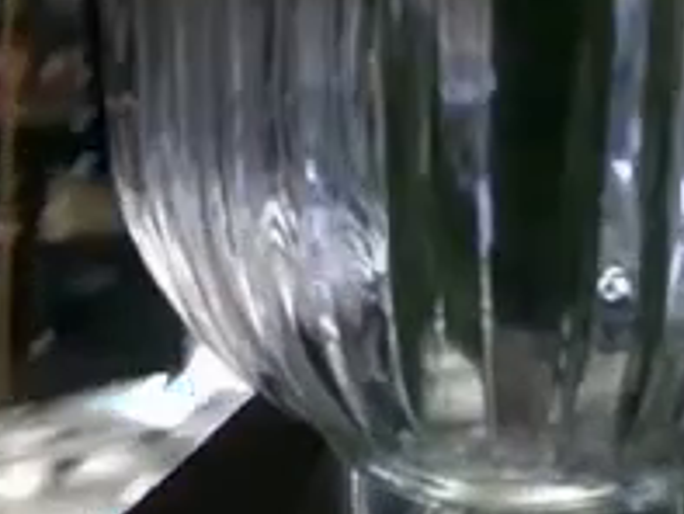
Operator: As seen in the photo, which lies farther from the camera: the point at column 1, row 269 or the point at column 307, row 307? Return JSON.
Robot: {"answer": "point at column 1, row 269"}
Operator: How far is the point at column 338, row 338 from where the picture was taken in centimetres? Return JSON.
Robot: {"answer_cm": 8.9}
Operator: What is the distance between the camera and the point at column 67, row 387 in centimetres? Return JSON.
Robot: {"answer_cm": 303.8}
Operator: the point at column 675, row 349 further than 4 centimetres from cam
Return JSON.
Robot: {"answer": true}
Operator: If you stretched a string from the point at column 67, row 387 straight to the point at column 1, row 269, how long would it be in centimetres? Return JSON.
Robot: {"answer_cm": 37.4}
